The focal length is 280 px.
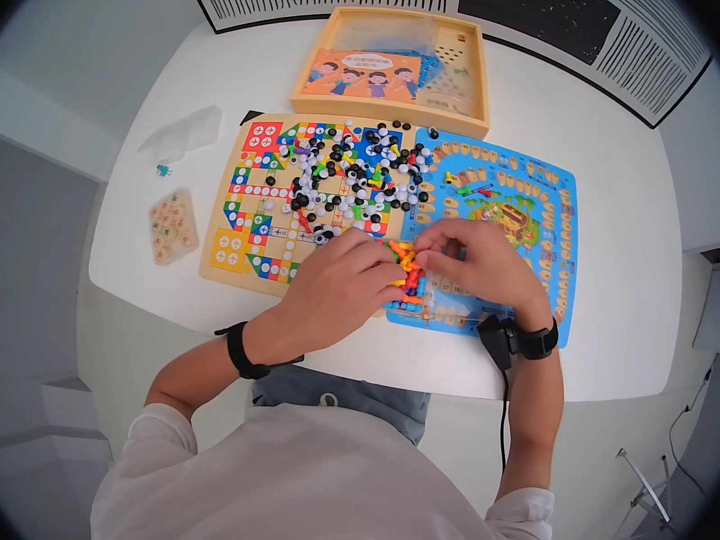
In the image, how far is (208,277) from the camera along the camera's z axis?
1.223 feet

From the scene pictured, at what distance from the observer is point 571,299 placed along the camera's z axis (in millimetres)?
331

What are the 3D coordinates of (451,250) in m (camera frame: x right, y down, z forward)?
(0.111, -0.023, 0.322)

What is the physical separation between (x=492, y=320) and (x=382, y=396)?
0.284 metres

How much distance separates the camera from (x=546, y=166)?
14.00 inches

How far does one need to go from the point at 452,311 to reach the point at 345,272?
173mm

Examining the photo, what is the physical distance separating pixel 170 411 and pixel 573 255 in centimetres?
58.8

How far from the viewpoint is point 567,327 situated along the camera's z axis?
326 mm

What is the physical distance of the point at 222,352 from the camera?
286 millimetres

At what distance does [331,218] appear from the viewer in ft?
1.206

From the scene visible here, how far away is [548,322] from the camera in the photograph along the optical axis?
245 mm

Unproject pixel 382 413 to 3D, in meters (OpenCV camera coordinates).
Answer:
(0.043, 0.253, 0.444)

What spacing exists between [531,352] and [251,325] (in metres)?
0.308

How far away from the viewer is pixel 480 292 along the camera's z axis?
26.9cm

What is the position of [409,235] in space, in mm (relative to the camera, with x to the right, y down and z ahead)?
(64, -45, 358)

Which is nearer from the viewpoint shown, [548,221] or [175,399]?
[175,399]

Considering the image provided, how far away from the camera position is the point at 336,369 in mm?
345

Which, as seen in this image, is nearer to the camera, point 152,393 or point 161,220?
point 152,393

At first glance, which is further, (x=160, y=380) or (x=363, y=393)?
(x=363, y=393)

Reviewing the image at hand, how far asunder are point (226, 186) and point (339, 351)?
0.990ft

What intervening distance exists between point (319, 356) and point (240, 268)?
0.546ft

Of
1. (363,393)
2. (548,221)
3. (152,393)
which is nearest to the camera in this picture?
(152,393)

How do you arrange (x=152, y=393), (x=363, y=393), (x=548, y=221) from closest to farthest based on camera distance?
1. (x=152, y=393)
2. (x=548, y=221)
3. (x=363, y=393)
